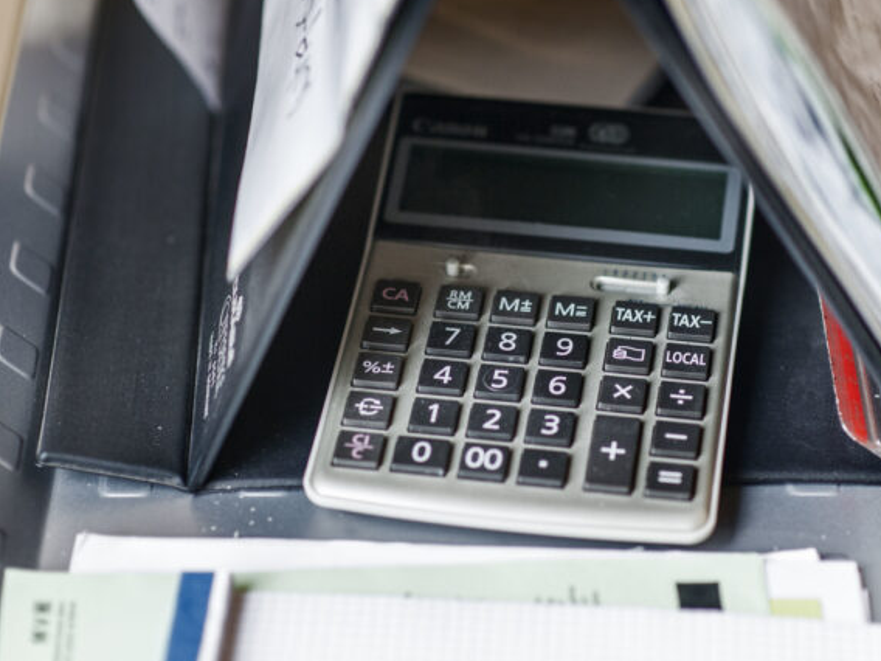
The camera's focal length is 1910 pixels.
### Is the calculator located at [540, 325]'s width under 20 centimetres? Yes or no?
yes

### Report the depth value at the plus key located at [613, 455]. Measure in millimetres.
~567 millimetres

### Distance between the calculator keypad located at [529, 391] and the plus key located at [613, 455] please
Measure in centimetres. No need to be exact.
~3 centimetres

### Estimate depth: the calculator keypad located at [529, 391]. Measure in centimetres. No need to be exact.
~58 centimetres

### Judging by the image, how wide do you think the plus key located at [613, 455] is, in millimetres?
~14 millimetres

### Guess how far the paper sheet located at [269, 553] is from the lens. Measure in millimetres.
~570 millimetres

